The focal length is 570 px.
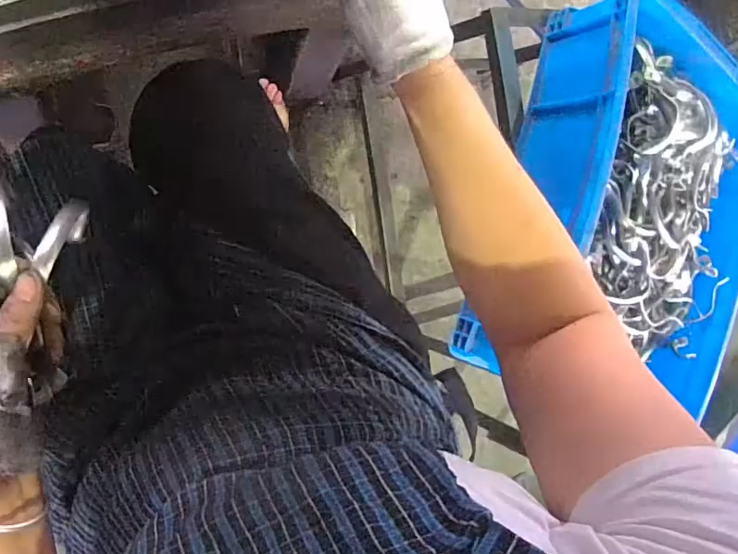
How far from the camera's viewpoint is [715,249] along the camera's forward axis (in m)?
0.658

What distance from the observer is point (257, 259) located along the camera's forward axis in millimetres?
464

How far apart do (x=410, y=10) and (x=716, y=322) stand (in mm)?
630

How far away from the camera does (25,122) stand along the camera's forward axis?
66.0cm

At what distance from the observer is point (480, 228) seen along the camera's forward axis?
12.68 inches

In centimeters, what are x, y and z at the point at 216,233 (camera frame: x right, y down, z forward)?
(-13.0, -3.6, 47.6)

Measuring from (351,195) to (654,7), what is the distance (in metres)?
0.702

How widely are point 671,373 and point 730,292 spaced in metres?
0.139

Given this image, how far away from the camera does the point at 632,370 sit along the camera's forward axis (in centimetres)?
30.5

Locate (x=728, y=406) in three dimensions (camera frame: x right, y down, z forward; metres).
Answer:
(1.298, 0.473, 1.708)

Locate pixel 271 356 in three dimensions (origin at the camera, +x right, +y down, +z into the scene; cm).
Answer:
(-7.3, 6.0, 42.2)

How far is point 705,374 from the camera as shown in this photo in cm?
69.0

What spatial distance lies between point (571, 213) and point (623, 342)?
24.5 centimetres

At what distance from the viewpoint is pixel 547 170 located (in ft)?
1.945

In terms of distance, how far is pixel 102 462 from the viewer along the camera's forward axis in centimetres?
36.5

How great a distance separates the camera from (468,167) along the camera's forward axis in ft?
1.024
